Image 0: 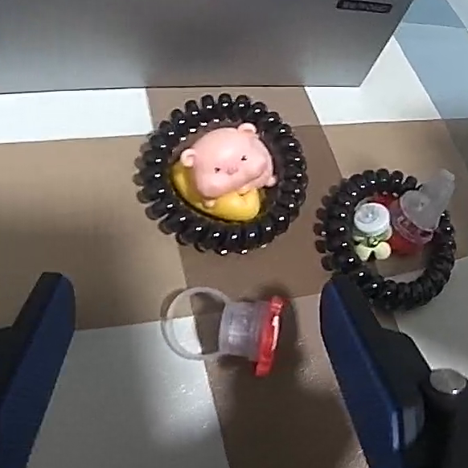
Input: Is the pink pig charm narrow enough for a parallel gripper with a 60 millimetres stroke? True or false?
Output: true
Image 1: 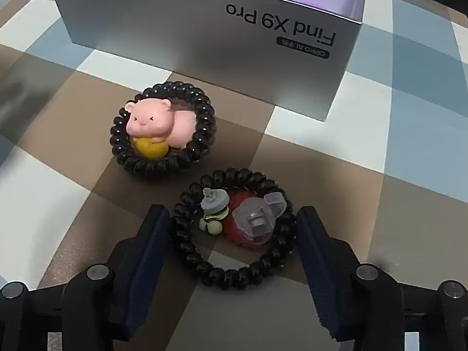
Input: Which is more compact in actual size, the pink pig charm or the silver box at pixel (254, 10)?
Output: pink pig charm
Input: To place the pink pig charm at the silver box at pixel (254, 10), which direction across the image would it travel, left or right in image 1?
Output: right
